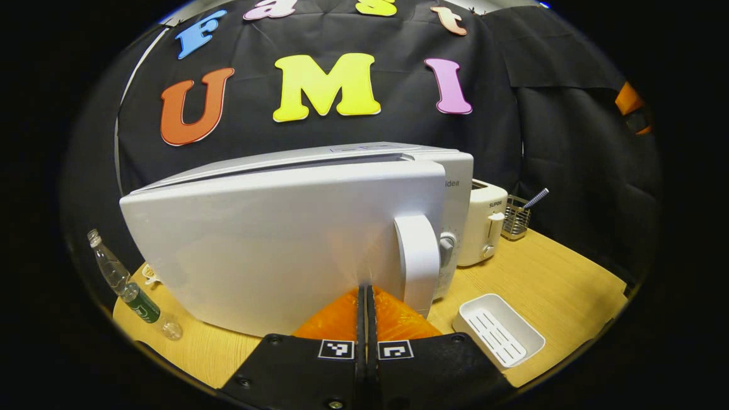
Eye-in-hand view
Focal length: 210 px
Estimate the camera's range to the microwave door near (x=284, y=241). The depth is 120mm.
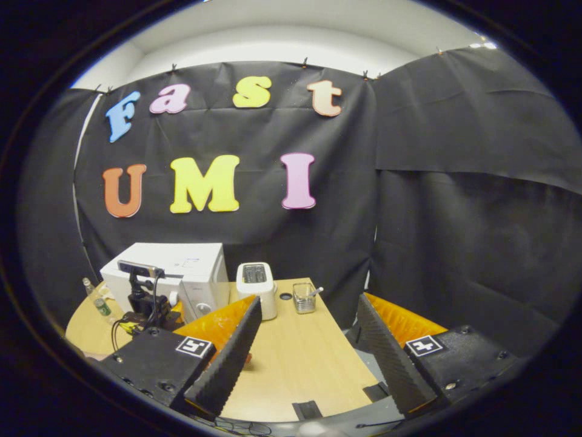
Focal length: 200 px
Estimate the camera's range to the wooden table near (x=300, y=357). The depth is 425mm.
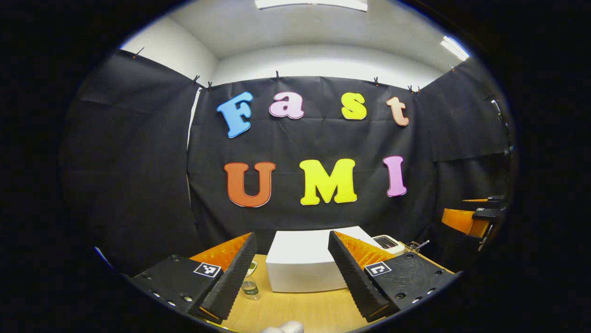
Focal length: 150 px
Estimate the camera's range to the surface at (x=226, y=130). The depth is 830mm.
